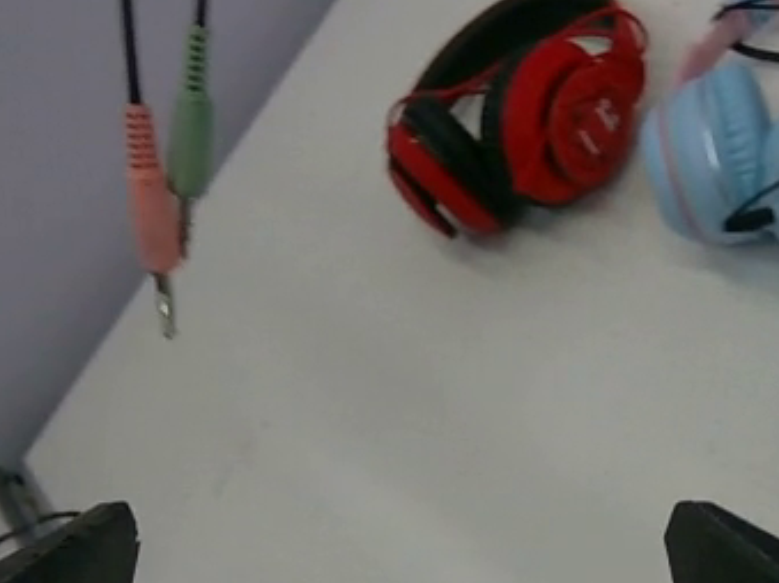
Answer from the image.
Is the width of the ear cup at pixel (706, 134) above 3.9 cm? Return a boolean. true
Report the depth value at the headphones at pixel (552, 56). Answer in cm. Reply in plain English. The camera is separated from the headphones at pixel (552, 56) by 47.3 cm.
